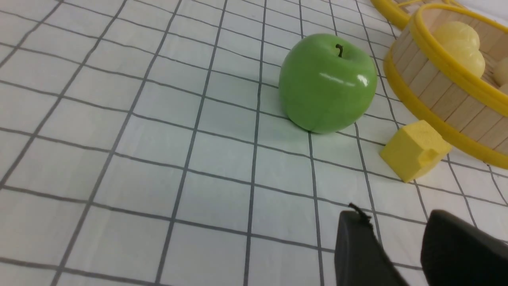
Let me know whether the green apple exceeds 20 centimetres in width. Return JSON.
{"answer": false}
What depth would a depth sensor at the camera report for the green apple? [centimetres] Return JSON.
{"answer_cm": 26.4}
